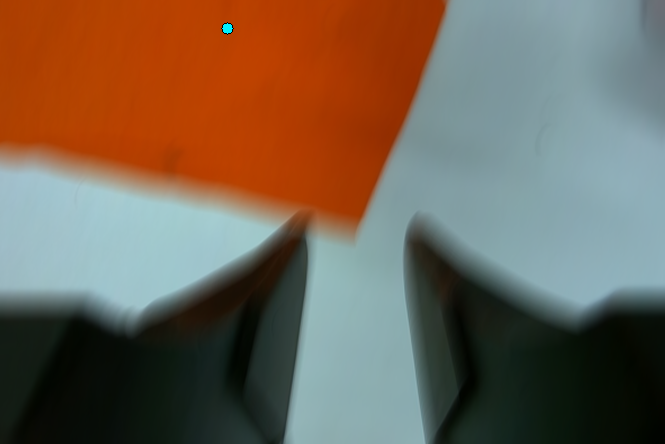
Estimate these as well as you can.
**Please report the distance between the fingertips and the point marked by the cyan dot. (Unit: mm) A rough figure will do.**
around 121 millimeters

